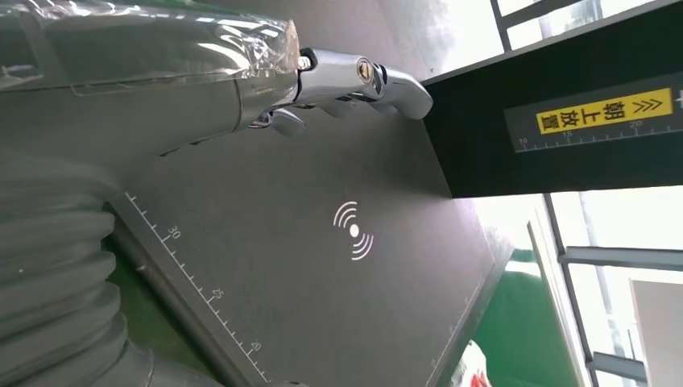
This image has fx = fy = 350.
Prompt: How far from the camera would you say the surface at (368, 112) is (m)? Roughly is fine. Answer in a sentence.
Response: Looking through the camera, the surface at (368, 112) is about 0.35 m away.

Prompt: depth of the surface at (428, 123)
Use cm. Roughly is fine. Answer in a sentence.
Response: The z-distance from the camera to the surface at (428, 123) is 39 cm.

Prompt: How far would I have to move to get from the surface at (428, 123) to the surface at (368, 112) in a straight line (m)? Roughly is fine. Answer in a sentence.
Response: The direct distance between the surface at (428, 123) and the surface at (368, 112) works out to 0.09 m.

